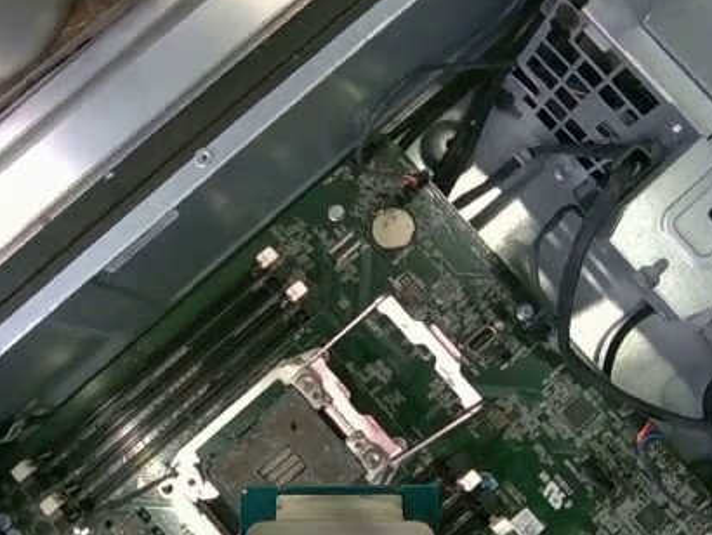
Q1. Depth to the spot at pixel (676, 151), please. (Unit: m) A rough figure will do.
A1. 0.27 m from the camera.

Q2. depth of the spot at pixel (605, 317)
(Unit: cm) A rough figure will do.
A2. Maybe 35 cm.

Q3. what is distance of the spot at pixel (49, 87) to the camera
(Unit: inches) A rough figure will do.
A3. Its depth is about 14 in.

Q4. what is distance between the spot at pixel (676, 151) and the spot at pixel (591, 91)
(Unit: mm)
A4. About 46 mm, straight-line.

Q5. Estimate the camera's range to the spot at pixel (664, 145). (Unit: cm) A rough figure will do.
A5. Roughly 28 cm.

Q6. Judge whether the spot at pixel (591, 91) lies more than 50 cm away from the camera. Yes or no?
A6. no

